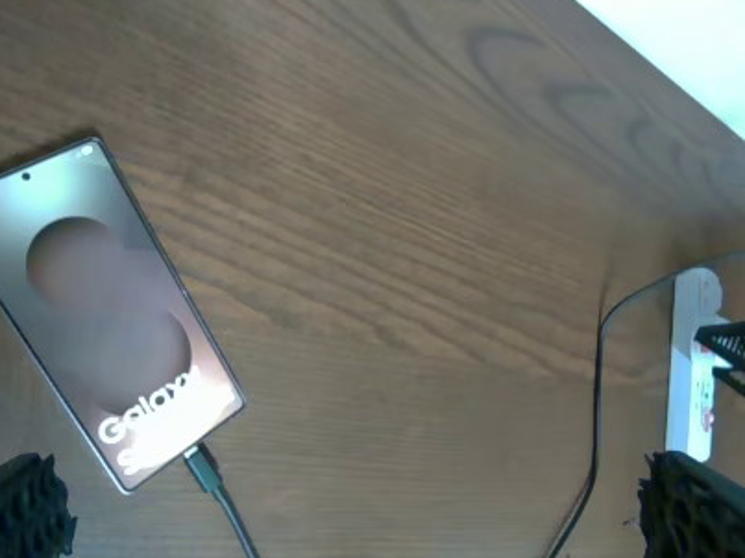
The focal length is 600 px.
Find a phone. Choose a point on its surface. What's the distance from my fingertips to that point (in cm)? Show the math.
Where the fingertips would meet: pixel (344, 490), depth ~ 9.5 cm
Phone: pixel (52, 230), depth ~ 28.1 cm
Ahead = object depth - fingertip depth = 28.1 - 9.5 = 18.6 cm
Right of the fingertips ~ -13.9 cm
Down from the fingertips ~ -5.6 cm
Straight-line distance = sqrt(ahead**2 + right**2 + down**2) = sqrt(18.6**2 + (-13.9)**2 + (-5.6)**2) = 23.9 cm
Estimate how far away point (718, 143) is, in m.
0.743
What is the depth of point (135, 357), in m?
0.301
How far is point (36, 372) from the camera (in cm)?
28.2
